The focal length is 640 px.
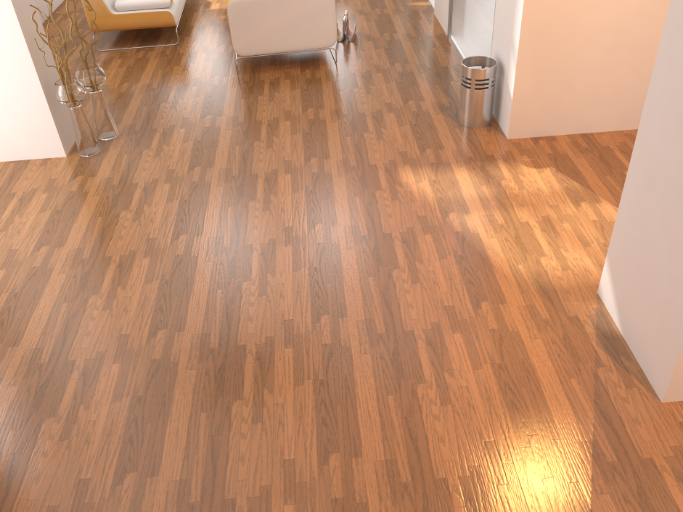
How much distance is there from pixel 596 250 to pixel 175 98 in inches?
141

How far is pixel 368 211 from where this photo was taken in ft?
12.8

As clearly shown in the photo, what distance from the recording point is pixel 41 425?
9.06ft

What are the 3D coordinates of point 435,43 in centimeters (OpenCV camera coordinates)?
(89, -201, 607)

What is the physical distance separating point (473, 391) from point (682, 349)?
84 cm

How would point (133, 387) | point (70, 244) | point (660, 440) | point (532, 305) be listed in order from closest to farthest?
point (660, 440), point (133, 387), point (532, 305), point (70, 244)

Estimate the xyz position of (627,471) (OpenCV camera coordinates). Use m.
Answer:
(1.08, 0.82, 2.43)

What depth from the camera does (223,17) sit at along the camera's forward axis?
7.00m

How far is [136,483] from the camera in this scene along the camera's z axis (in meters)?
2.51

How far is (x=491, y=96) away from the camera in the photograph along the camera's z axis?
4571 mm

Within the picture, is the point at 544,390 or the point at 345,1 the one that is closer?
the point at 544,390

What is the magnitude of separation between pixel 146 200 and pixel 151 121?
117 centimetres

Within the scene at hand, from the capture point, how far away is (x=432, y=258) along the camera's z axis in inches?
138

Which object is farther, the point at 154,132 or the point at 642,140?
the point at 154,132

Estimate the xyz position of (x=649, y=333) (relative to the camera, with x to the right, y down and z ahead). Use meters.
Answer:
(1.31, 0.33, 2.73)

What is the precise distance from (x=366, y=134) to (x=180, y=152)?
1344mm

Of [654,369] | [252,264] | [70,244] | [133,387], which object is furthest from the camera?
[70,244]

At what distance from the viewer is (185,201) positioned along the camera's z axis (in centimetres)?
410

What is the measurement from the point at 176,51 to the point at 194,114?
4.95 feet

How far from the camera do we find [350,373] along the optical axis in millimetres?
2895

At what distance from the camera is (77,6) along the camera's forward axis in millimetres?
7595

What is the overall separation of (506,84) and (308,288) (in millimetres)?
2180

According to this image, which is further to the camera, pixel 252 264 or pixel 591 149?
pixel 591 149
